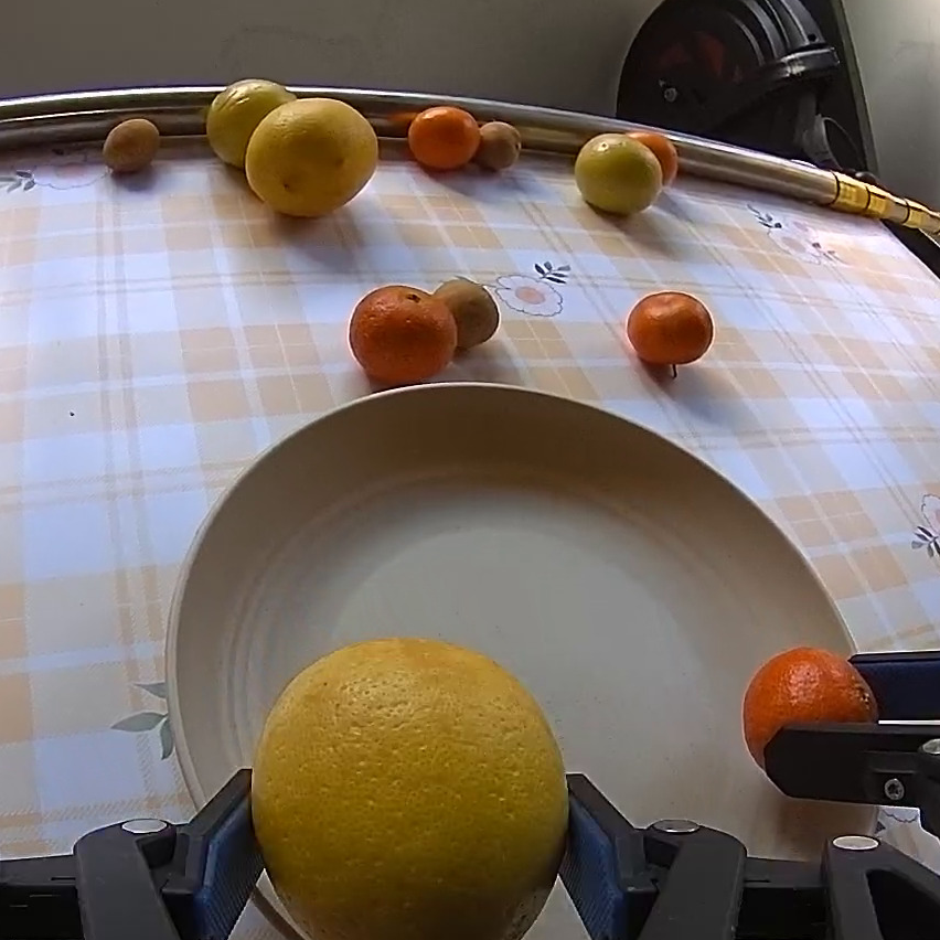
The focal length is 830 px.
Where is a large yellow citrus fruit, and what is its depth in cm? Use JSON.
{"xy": [407, 771], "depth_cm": 11.2}
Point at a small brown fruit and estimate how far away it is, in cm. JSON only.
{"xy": [474, 308], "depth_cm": 29.5}
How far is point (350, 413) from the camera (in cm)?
23.6
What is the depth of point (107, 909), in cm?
8.0
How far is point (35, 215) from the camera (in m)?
0.314
